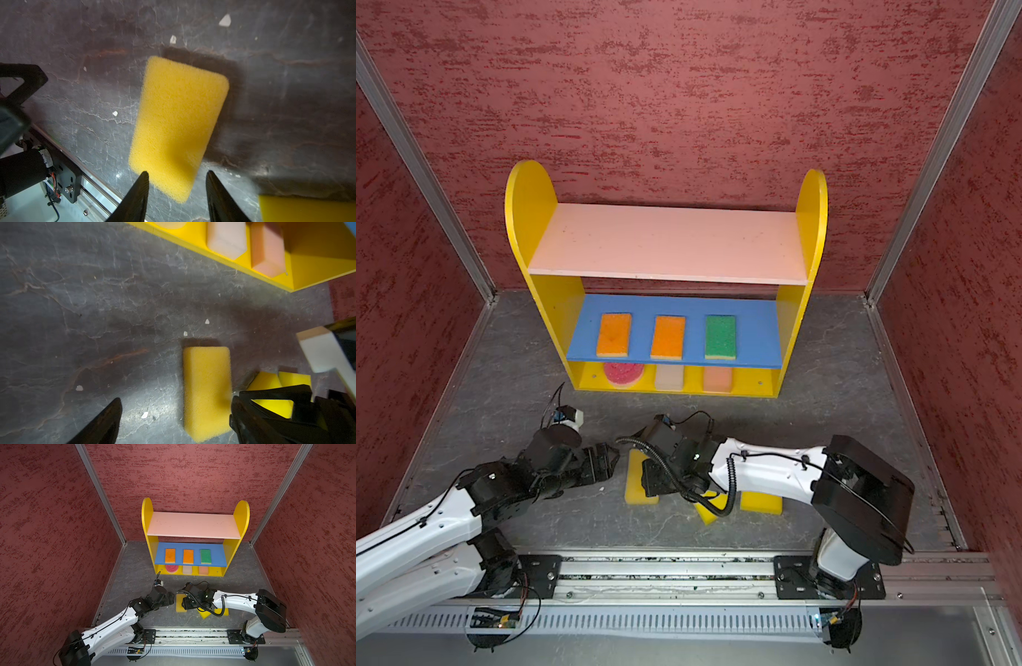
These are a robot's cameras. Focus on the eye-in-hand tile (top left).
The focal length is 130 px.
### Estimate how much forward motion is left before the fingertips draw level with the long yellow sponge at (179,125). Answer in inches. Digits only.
1.1

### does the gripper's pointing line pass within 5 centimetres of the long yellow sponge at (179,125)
yes

